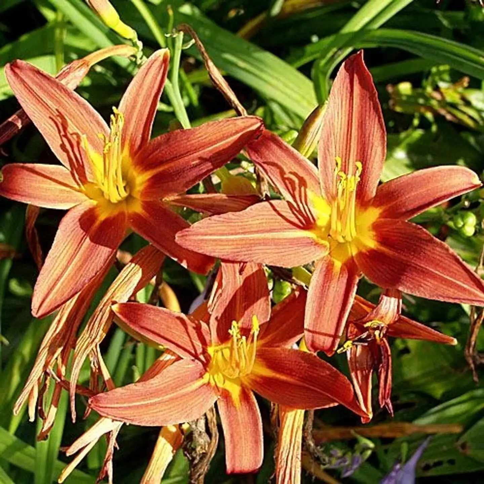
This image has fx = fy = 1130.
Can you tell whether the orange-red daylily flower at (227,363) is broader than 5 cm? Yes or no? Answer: yes
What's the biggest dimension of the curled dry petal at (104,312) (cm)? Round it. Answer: Best guess, 8 cm.
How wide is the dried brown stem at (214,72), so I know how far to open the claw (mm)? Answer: Something like 5 mm.
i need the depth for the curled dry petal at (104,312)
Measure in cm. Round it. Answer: Depth: 46 cm.
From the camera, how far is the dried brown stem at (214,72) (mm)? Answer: 484 mm or so.
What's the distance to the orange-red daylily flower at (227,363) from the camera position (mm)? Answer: About 475 mm from the camera.
